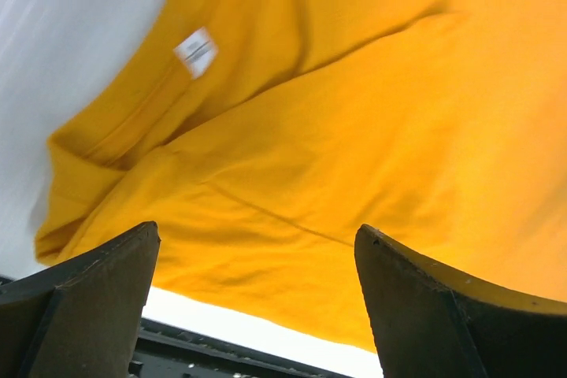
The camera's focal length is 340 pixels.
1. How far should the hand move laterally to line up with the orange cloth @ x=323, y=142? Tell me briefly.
4.2 cm right or so.
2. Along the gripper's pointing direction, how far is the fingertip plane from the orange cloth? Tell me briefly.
Roughly 7.3 cm.
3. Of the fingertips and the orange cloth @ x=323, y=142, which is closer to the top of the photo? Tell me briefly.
The orange cloth @ x=323, y=142 is nearer the top of the photo than the fingertips.
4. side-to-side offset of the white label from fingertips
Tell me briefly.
2.7 cm left, roughly.
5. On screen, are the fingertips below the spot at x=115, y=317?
No.
